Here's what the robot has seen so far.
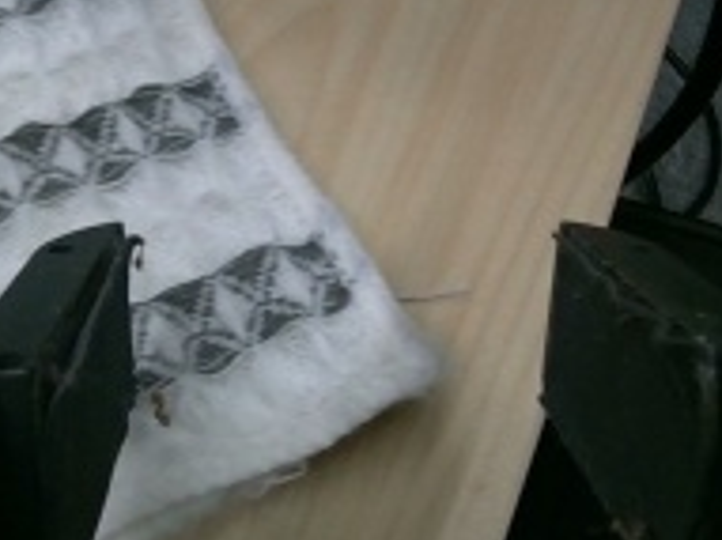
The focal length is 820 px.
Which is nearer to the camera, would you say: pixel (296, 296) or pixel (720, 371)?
pixel (720, 371)

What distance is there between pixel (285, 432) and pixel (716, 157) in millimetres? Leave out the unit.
1029

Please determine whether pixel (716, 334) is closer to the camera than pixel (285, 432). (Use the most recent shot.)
yes

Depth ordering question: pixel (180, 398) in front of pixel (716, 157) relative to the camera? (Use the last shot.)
yes

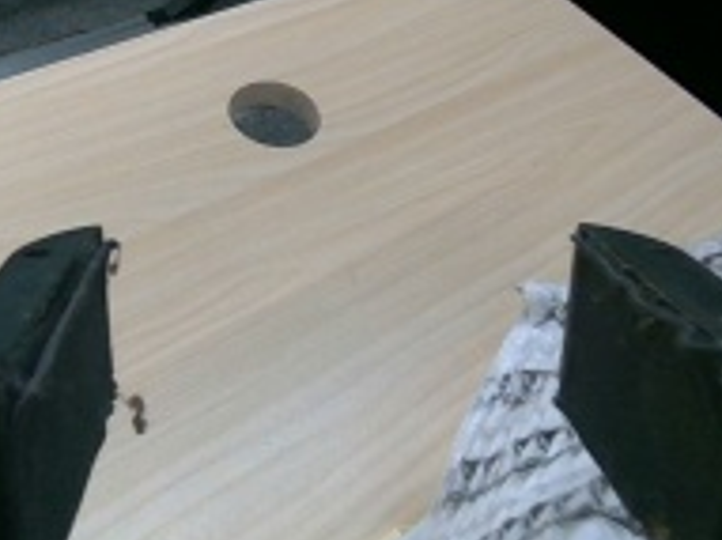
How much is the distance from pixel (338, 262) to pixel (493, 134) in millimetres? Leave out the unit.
138

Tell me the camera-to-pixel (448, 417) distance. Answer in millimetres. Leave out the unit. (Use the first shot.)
126

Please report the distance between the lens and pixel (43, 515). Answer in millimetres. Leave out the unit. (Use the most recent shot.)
75

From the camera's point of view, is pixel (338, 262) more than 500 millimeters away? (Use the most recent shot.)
no

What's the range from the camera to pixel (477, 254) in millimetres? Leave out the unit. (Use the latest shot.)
410

